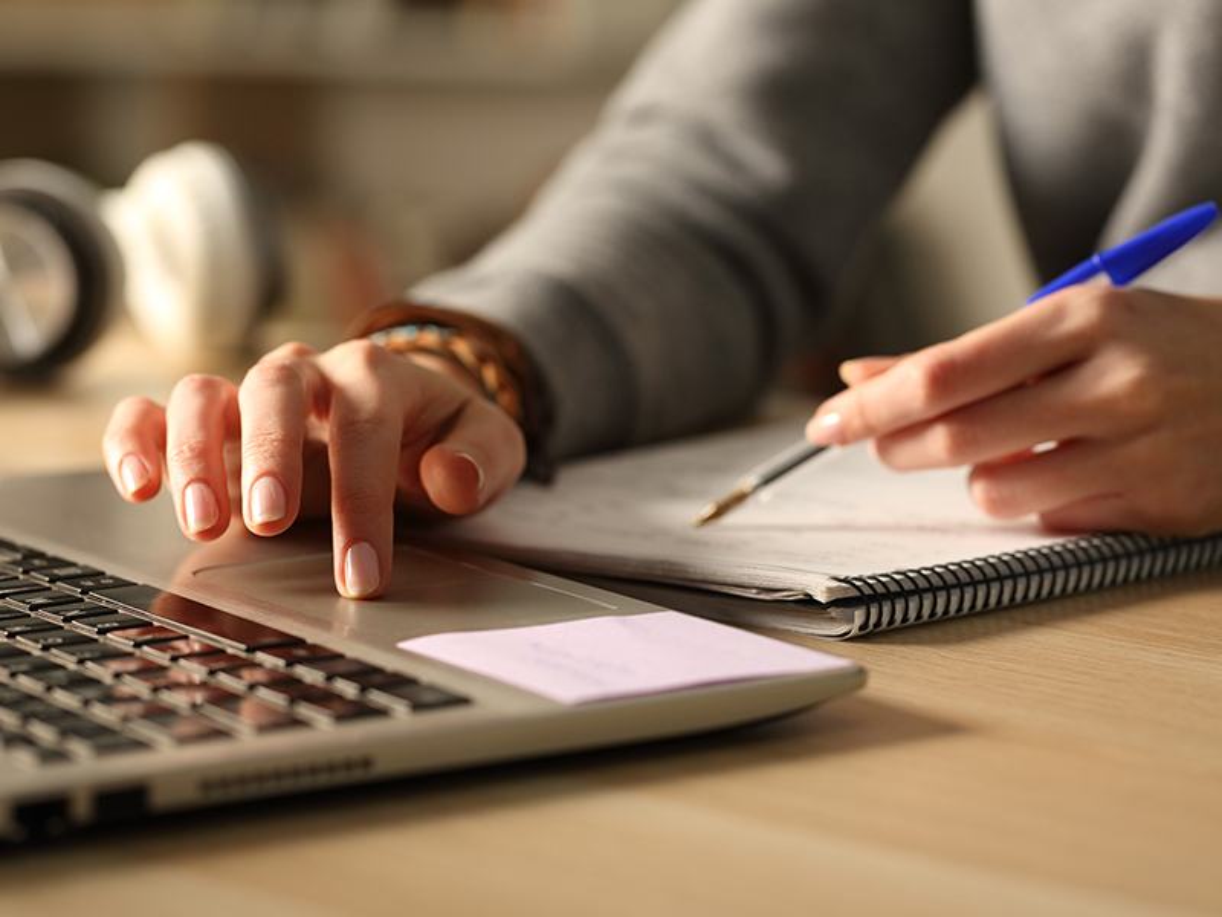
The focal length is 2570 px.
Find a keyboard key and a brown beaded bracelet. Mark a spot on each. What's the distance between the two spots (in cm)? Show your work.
Keyboard key: pixel (200, 619), depth: about 53.5 cm
Brown beaded bracelet: pixel (474, 359), depth: about 74.8 cm
Difference across the image: about 7.7 cm
Depth difference = 74.8 - 53.5 = 21.3 cm
Distance = sqrt(difference across the image^2 + depth difference^2) = sqrt(7.7^2 + 21.3^2) = 22.6 cm
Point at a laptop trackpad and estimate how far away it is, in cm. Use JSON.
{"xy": [405, 598], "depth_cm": 56.3}
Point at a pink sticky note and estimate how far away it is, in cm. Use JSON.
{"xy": [619, 654], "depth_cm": 51.3}
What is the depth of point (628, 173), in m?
0.909
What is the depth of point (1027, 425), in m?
0.642
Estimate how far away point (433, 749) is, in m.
0.467
